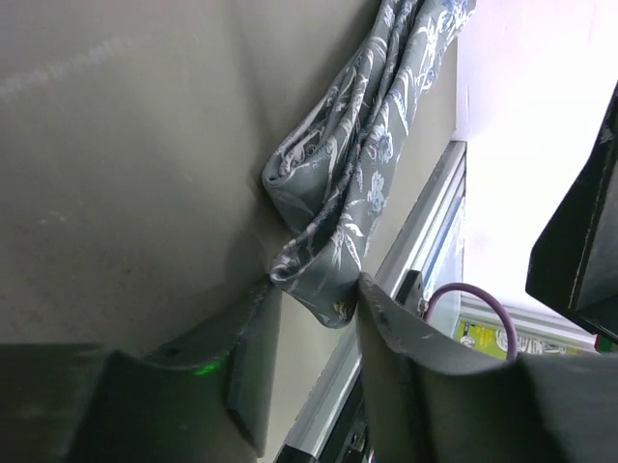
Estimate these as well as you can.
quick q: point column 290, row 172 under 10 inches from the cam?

yes

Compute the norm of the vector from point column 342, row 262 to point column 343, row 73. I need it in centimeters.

8.4 centimeters

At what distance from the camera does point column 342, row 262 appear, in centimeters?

13.0 centimeters

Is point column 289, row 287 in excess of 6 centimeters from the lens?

yes

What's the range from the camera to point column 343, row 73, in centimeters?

16.0 centimeters

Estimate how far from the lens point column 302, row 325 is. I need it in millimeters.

185 millimeters

